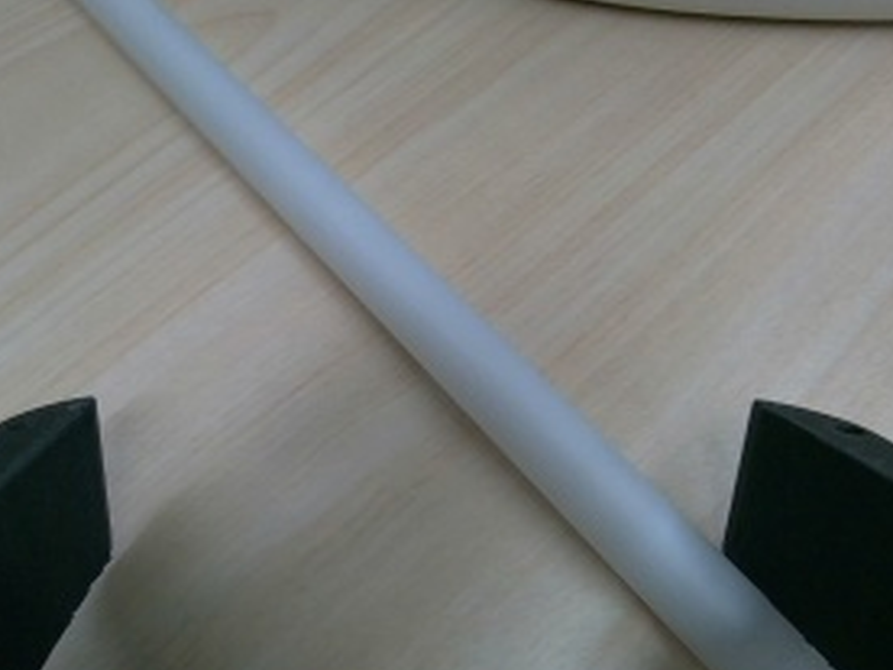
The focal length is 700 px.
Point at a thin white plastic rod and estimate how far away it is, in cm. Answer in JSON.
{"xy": [697, 590], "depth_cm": 8.8}
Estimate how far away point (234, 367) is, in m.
0.12
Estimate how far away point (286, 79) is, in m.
0.14
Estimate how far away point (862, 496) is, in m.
0.07
